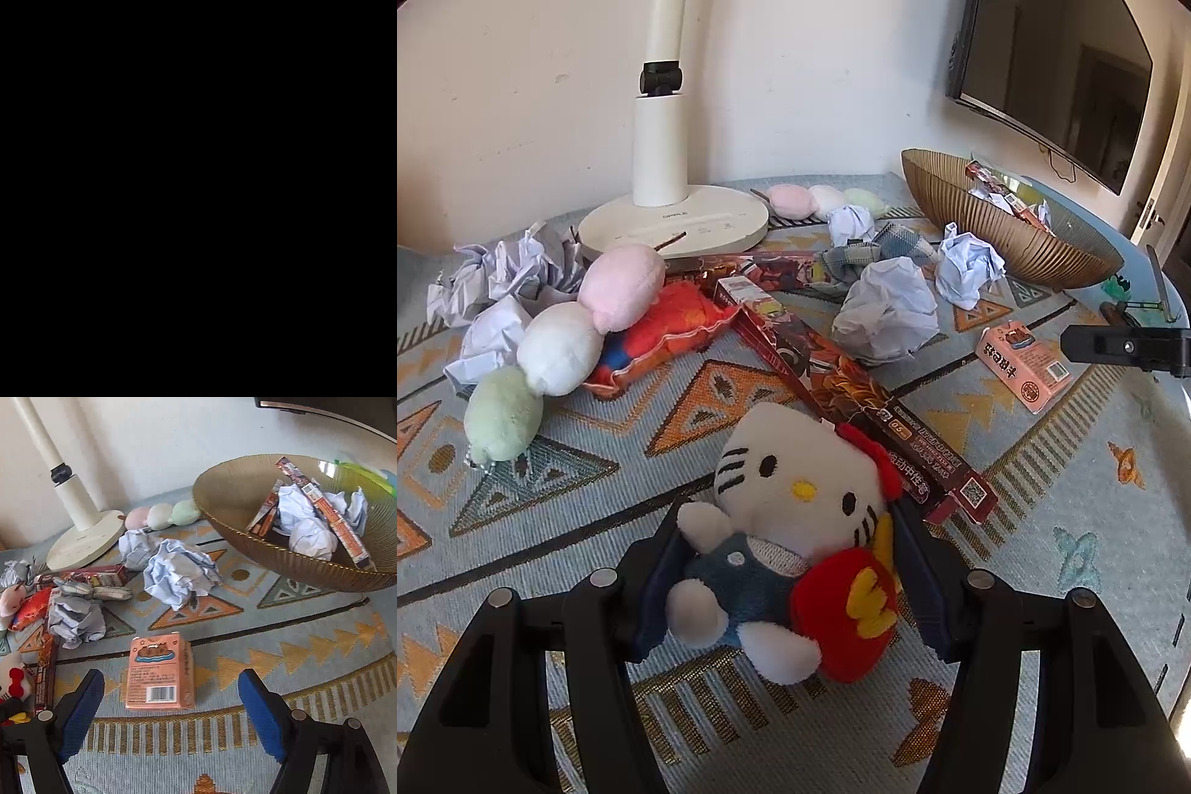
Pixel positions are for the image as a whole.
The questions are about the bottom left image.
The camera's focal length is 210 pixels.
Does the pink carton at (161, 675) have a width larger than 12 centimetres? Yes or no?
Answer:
No
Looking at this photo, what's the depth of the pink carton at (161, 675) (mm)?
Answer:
138 millimetres
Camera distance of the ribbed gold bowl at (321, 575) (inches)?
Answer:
4.2 inches
